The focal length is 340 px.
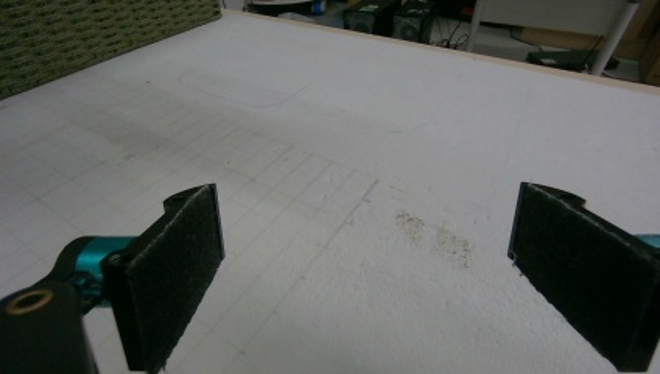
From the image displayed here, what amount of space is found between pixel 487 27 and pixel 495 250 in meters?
2.838

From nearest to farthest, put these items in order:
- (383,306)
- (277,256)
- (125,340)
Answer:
(125,340)
(383,306)
(277,256)

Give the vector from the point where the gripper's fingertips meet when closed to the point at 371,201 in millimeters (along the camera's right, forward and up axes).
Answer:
(19, 117, -4)

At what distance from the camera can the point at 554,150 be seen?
26.8 centimetres

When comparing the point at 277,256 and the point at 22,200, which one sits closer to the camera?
the point at 277,256

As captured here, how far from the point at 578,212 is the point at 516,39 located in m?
2.720

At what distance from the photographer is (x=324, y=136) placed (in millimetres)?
289

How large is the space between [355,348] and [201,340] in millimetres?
74

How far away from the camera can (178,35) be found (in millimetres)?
495

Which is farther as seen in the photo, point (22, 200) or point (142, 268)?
point (22, 200)

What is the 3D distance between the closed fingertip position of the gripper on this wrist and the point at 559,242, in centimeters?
5.7

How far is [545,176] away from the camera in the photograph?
0.245m

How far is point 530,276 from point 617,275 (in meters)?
0.026

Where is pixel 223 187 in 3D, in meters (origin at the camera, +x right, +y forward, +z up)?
(-0.076, 0.242, -0.001)

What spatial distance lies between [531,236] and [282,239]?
0.145m

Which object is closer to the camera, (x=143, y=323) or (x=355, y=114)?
(x=143, y=323)

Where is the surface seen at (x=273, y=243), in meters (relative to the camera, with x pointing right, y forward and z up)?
(-0.034, 0.204, -0.035)

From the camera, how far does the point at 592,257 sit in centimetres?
7.0

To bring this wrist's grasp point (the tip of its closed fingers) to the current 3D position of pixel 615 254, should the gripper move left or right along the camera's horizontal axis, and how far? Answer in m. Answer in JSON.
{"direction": "right", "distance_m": 0.046}

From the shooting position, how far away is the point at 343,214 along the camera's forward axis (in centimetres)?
22.1

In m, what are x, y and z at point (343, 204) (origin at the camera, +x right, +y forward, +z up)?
(0.009, 0.227, -0.012)

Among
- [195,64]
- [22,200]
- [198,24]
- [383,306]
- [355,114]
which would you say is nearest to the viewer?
[383,306]

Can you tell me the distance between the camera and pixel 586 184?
0.237 m

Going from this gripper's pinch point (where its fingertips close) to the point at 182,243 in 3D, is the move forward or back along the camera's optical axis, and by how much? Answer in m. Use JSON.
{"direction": "back", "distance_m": 0.037}

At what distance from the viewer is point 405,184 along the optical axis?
24.1 cm

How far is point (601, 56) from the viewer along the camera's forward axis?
1.515 m

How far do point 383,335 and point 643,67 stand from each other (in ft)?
7.945
